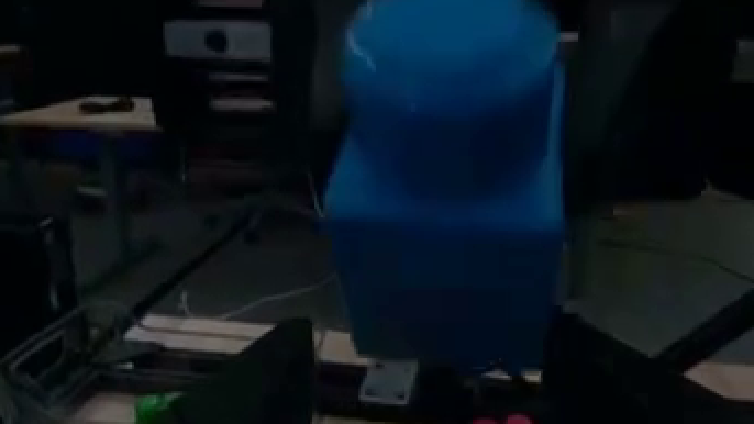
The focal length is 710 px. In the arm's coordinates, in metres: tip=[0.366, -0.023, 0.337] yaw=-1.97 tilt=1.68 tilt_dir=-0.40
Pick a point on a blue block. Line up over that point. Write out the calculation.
Blue block: at (442, 203)
Going straight down, the gripper lands at: (438, 356)
Offset right in the image ≈ -0.002 m
Offset up in the image ≈ -0.014 m, ignoring height (the point only appears above the landing spot because of the viewpoint)
Image right, in the arm's axes = (cos(yaw), sin(yaw)) = (cos(-1.97), sin(-1.97)) = (-0.389, -0.921)
Image up, in the arm's axes = (-sin(yaw), cos(yaw)) = (0.921, -0.389)
Move = offset right * image right + offset up * image up = -0.002 * (-0.389, -0.921) + (-0.014) * (0.921, -0.389) = (-0.012, 0.007) m
Goal = tip + move = (0.366, -0.023) + (-0.012, 0.007) = (0.354, -0.016) m
Length of the move = sqrt((-0.012)^2 + 0.007^2) = 0.014 m
Lined up to begin with (within 0.02 m)? 0.014 < 0.02, so yes
